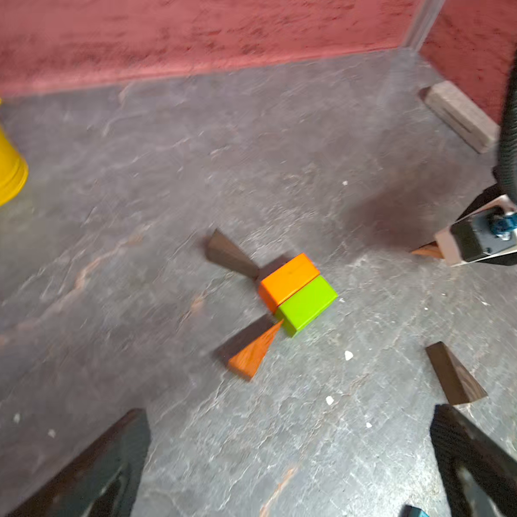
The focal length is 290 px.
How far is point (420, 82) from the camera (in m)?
0.654
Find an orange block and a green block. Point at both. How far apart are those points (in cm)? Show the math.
Orange block: at (289, 278), depth ≈ 30.7 cm
Green block: at (306, 304), depth ≈ 29.8 cm
Gap in the image plane ≈ 3.0 cm
Depth gap = 30.7 − 29.8 = 0.9 cm
Total distance = √(gap in the image plane² + depth gap²) = √(3.0² + 0.9²) = 3.1 cm
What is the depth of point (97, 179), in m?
0.344
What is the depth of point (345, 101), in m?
0.548
